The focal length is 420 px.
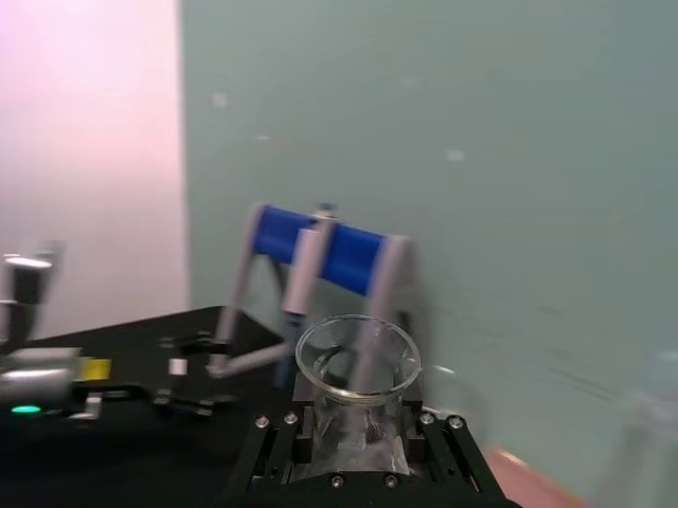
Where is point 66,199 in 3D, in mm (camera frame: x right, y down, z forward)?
(-616, -125, 943)

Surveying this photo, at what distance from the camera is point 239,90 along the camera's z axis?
2.665 feet

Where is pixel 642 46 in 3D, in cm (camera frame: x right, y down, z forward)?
(24.4, -16.6, 32.9)

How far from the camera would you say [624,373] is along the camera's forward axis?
1.198 ft

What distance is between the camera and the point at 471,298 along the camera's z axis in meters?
0.476

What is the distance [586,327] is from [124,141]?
39.32 inches

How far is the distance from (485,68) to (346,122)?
0.219 m

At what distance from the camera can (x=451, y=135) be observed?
470mm

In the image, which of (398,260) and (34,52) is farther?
(34,52)

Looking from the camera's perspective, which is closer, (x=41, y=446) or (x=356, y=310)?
(x=41, y=446)

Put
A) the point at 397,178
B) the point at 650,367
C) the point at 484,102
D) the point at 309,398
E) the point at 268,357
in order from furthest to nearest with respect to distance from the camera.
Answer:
1. the point at 268,357
2. the point at 397,178
3. the point at 484,102
4. the point at 650,367
5. the point at 309,398

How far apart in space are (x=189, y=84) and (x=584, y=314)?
0.953 m

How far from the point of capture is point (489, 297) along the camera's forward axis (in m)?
0.458

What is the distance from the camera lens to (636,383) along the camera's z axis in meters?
0.359

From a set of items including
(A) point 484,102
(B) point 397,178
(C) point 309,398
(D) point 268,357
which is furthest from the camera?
(D) point 268,357

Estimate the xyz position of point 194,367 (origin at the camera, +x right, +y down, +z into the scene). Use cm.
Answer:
(-22.8, 18.3, 66.8)

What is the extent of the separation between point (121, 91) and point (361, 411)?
1039 mm

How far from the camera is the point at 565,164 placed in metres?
0.383

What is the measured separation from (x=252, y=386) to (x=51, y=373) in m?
0.302

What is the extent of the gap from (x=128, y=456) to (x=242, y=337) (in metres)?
0.337

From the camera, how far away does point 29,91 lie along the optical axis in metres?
0.854

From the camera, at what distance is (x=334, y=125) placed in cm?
61.9

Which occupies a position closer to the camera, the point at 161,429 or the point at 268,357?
the point at 161,429
